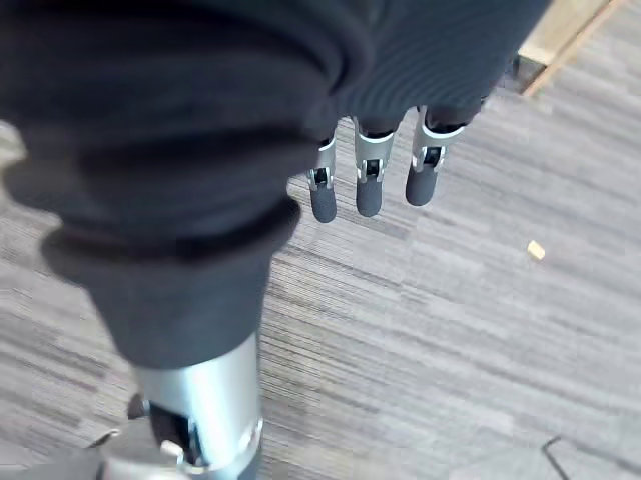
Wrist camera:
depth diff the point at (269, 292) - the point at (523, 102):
-193mm
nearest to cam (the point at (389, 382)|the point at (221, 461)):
the point at (221, 461)
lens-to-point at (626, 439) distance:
732mm
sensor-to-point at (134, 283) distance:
61mm
